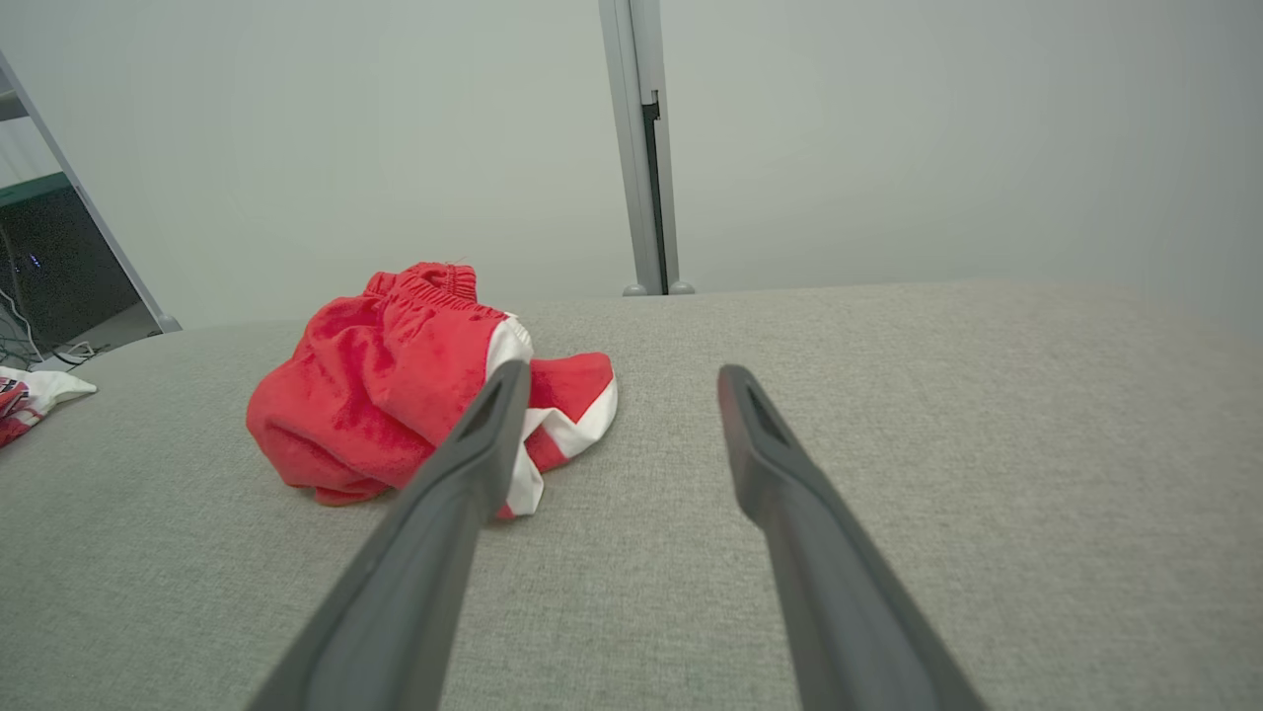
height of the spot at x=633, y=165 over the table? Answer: Its height is 4.6 cm.
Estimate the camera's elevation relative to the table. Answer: The camera is at 17.9 cm.
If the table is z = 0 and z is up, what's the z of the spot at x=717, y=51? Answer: Its height is 16.4 cm.
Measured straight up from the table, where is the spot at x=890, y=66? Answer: Its height is 13.1 cm.
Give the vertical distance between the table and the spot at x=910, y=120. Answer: It's 7.2 cm up.
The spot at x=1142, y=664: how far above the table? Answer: Its height is 0.0 cm.
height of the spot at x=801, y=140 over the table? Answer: Its height is 5.9 cm.
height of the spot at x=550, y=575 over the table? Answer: Its height is 0.0 cm.
